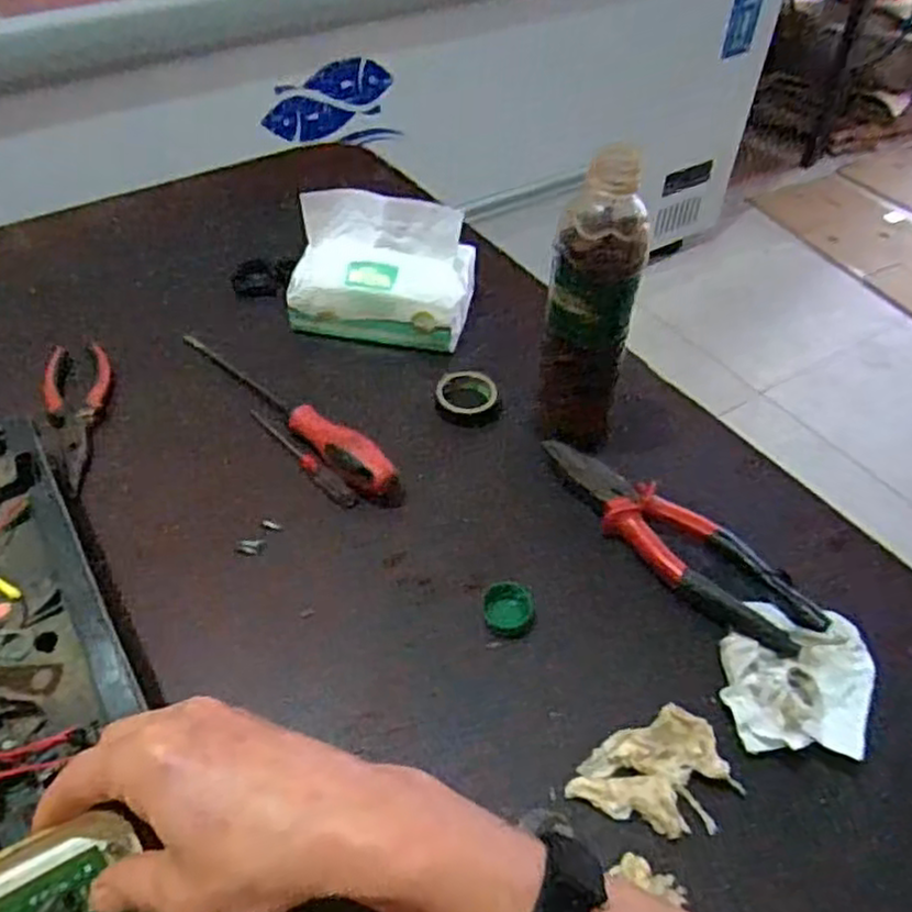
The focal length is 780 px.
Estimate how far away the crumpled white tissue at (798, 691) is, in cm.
44.5
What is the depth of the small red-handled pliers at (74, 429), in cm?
57.8
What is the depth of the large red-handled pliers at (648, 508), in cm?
51.3
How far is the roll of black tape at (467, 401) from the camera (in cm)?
59.4
